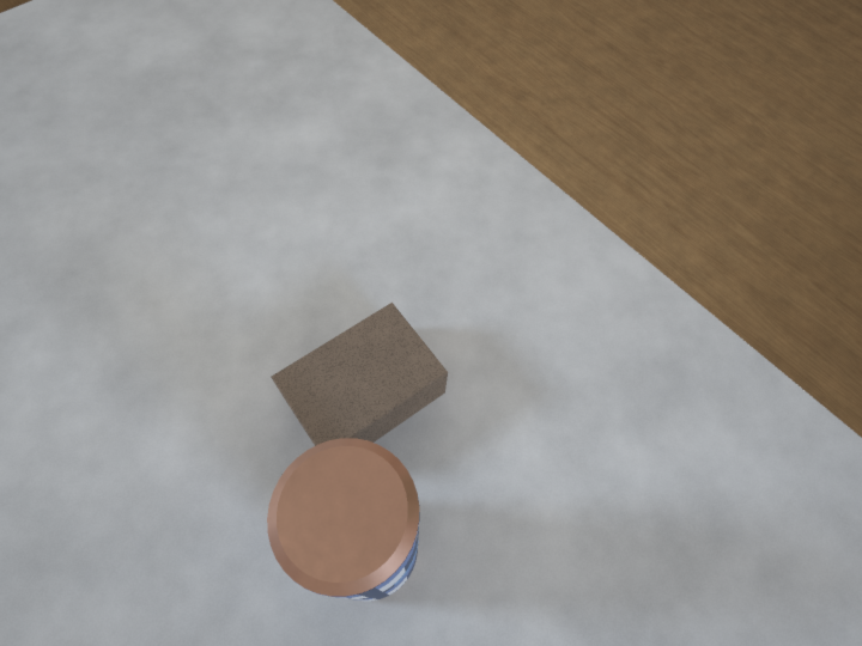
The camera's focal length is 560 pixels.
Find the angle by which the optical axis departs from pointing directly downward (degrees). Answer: 27
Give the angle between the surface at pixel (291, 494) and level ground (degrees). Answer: 0
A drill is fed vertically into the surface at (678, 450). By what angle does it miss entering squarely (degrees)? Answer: 0
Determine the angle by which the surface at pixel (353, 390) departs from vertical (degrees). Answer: 90
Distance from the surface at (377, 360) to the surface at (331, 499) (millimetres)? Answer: 136
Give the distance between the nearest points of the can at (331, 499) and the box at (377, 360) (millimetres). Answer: 22
